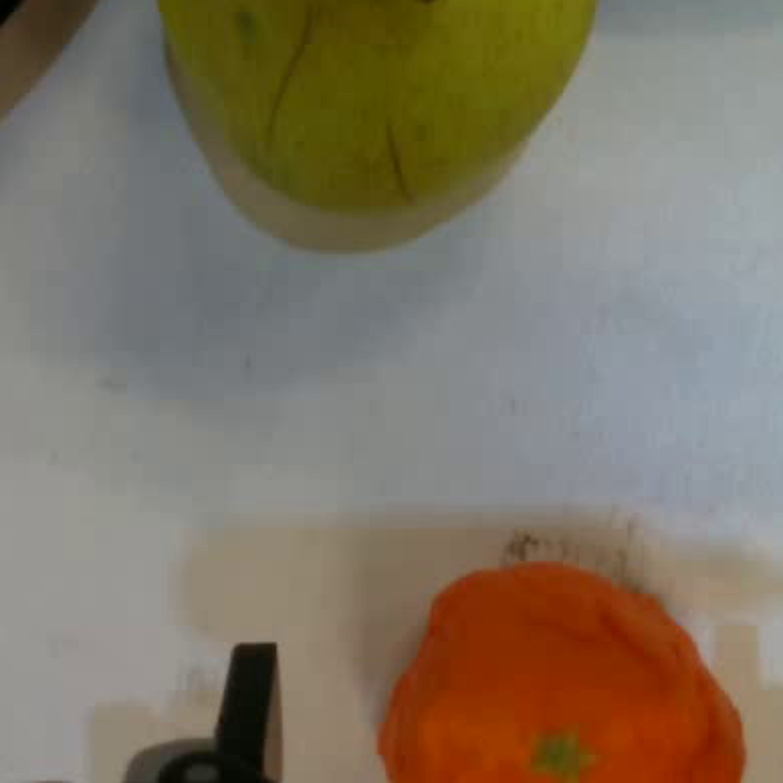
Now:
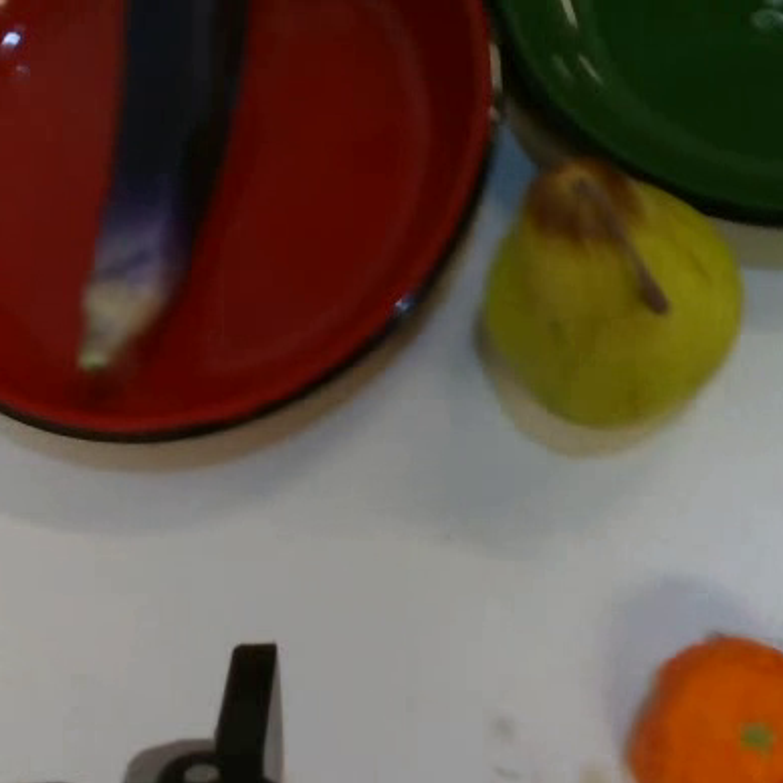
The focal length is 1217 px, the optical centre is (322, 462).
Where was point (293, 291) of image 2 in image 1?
out of view
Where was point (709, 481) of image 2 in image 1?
[530, 296]
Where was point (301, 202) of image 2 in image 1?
out of view
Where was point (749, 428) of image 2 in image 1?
[599, 209]
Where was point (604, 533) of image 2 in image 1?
[362, 380]
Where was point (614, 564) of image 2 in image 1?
[375, 429]
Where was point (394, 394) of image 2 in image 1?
[34, 137]
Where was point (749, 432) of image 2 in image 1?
[599, 215]
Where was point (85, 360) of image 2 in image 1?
out of view
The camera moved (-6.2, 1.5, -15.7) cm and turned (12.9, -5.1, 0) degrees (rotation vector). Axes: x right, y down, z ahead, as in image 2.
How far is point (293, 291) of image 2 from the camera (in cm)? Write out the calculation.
Same point in image 1: out of view, so can't triangulate
Depth by eye ≈ 44.2 cm
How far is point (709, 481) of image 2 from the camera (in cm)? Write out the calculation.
Same point in image 1: (530, 296)
Lens distortion: small
Corrected for the turn = (530, 296) rotated by (-12.9, 5.1, 0) degrees = (643, 571)
Disparity in y = 571 − 481 = 90 px
Pixels from centre = 571 − 462 = 109 px
Depth = (focal length × move down − pixels from centre × move ahead) / disparity = (1217 × 1.5 − 109 × (-15.7)) / 90 = (1825.5 − (-1711.3)) / 90 = 3536.8 / 90 = 39.3 cm
